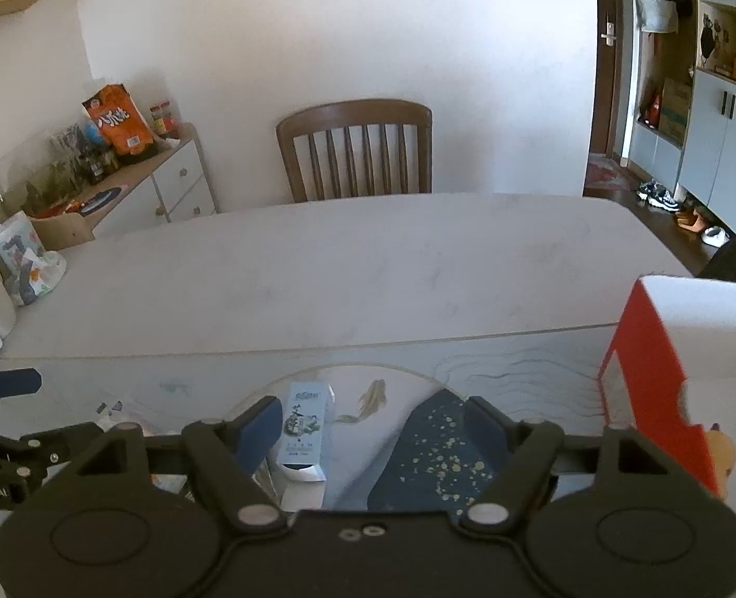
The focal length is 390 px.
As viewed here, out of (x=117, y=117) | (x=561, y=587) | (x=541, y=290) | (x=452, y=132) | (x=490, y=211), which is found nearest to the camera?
(x=561, y=587)

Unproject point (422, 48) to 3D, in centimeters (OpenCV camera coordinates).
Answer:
(15.1, -72.6, 94.6)

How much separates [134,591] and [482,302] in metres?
0.38

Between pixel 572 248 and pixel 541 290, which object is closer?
pixel 541 290

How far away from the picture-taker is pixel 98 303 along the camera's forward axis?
470 millimetres

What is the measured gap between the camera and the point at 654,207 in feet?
6.52

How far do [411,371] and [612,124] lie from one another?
3.18 meters

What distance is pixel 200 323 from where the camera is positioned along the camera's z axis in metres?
0.41

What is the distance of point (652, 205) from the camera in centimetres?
198.2

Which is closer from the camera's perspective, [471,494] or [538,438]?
[538,438]

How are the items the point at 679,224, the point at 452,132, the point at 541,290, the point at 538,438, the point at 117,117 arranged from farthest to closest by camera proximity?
1. the point at 679,224
2. the point at 452,132
3. the point at 117,117
4. the point at 541,290
5. the point at 538,438

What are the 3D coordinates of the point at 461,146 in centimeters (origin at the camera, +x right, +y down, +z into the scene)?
(29.4, -48.6, 114.3)

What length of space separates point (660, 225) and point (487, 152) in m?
1.54

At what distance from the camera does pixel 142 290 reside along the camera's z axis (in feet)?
1.56

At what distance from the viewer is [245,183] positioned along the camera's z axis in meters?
1.24

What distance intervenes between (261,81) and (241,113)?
125 millimetres

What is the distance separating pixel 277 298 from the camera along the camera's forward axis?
1.392ft

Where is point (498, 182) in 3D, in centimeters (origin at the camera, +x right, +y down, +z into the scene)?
(43.7, -39.3, 121.6)

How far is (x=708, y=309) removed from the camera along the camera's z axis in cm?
21.9

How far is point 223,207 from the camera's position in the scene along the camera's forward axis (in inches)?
50.96

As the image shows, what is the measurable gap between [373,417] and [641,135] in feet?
9.95

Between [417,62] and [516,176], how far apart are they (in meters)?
0.50
